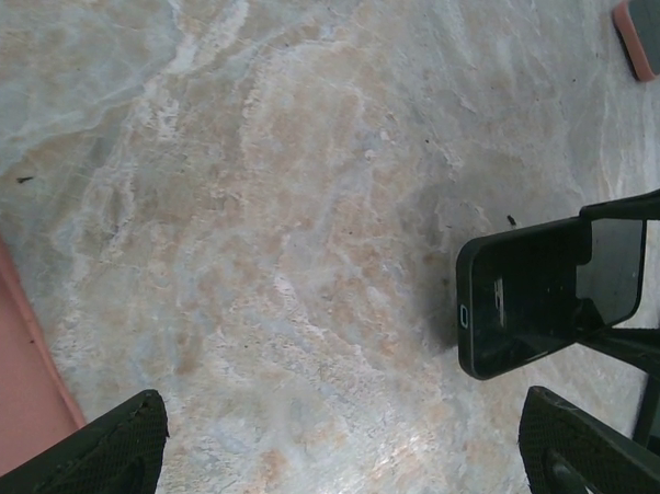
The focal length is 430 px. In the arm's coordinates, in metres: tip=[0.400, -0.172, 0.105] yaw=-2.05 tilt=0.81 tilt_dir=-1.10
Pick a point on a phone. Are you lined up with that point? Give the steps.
Phone: at (537, 287)
Where the gripper would land, going straight down: (219, 375)
Gap right in the image ≈ 0.152 m
Gap up in the image ≈ 0.039 m
Image right, in the arm's axes = (cos(yaw), sin(yaw)) = (cos(-2.05), sin(-2.05)) = (-0.461, -0.887)
Image up, in the arm's axes = (-sin(yaw), cos(yaw)) = (0.887, -0.461)
Move = gap right * image right + gap up * image up = 0.152 * (-0.461, -0.887) + 0.039 * (0.887, -0.461) = (-0.035, -0.153) m
Target = tip + move = (0.400, -0.172) + (-0.035, -0.153) = (0.365, -0.325) m
Length of the move = sqrt((-0.035)^2 + (-0.153)^2) = 0.157 m
Lined up (within 0.02 m)? 0.157 >= 0.02, so no
